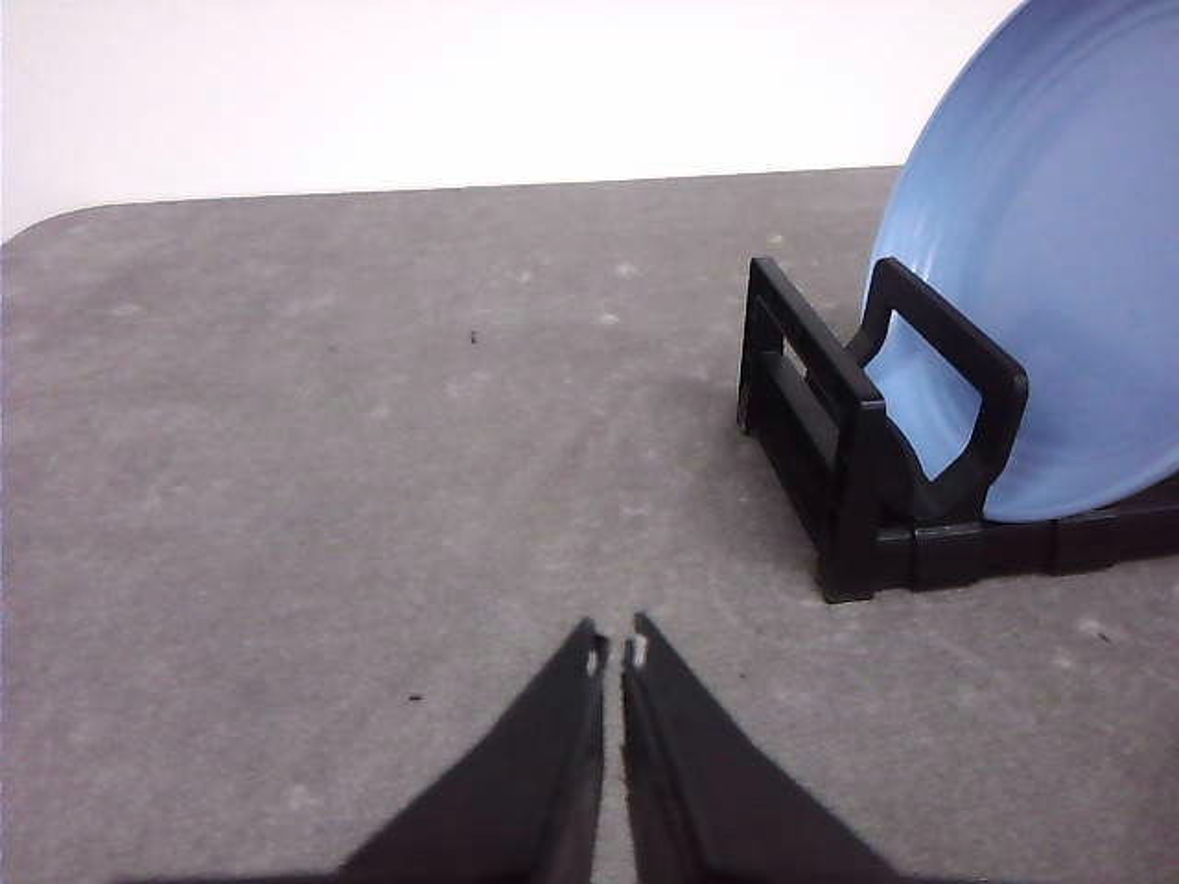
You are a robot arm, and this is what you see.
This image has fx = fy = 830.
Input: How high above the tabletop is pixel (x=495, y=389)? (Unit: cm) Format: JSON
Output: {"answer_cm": 0.0}
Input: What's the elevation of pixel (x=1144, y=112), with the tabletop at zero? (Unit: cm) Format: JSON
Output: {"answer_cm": 13.7}
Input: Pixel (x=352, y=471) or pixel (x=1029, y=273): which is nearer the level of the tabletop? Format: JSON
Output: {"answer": "pixel (x=352, y=471)"}
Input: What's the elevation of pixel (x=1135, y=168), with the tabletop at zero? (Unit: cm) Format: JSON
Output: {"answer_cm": 12.1}
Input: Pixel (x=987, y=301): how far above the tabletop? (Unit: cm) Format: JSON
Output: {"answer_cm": 6.2}
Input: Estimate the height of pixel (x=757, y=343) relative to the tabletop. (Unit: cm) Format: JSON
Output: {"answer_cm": 4.6}
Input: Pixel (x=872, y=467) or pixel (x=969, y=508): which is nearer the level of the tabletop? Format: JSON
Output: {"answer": "pixel (x=969, y=508)"}
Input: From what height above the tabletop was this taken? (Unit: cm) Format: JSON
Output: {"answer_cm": 20.5}
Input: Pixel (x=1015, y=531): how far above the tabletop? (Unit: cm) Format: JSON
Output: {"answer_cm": 2.1}
